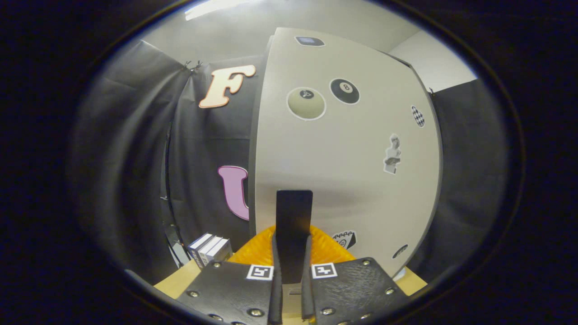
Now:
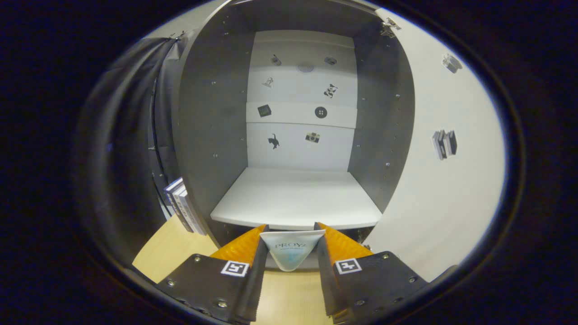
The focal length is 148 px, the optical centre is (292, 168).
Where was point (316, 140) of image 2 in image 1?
hidden
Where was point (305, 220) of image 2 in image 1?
hidden
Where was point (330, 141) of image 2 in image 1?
hidden
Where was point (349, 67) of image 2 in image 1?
hidden
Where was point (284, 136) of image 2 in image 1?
hidden
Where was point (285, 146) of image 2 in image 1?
hidden
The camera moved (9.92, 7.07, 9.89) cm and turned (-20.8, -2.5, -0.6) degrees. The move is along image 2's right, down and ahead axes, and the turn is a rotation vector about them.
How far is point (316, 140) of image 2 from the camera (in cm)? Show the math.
Same point in image 1: hidden, so can't triangulate
Depth by eye ≈ 45.8 cm
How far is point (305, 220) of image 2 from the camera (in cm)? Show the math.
Same point in image 1: hidden, so can't triangulate
Depth by eye ≈ 25.2 cm
